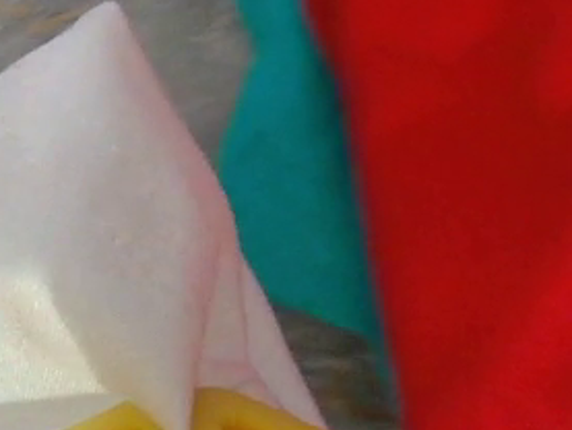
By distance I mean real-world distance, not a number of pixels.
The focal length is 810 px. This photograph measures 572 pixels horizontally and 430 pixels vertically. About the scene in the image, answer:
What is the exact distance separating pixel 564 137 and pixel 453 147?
0.017 meters

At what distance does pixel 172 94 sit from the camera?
0.567 ft

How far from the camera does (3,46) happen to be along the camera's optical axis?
0.173 metres

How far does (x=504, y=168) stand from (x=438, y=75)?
18 mm

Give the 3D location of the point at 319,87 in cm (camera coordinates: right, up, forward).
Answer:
(0.6, 2.3, 14.8)

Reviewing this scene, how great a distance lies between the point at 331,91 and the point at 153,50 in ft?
0.155

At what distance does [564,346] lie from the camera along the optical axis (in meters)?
0.133

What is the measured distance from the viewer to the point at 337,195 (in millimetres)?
149

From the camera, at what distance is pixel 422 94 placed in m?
0.130

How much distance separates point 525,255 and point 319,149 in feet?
0.130

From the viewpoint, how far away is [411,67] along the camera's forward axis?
0.130 metres

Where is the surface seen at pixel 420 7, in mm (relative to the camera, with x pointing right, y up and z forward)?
(21, 32, 127)

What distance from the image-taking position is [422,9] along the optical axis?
0.127m

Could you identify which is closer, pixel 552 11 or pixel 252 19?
pixel 552 11

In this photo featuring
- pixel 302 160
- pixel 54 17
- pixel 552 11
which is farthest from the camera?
pixel 54 17

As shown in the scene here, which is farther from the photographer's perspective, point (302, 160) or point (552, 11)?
point (302, 160)

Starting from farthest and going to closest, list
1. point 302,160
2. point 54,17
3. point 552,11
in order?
1. point 54,17
2. point 302,160
3. point 552,11

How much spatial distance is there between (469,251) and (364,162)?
0.022m

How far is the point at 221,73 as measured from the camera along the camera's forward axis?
0.173m

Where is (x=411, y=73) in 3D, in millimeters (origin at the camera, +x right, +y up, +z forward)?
(20, 23, 130)

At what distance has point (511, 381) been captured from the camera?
0.134 metres

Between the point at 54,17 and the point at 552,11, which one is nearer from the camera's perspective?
the point at 552,11

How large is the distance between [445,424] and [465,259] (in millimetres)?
26
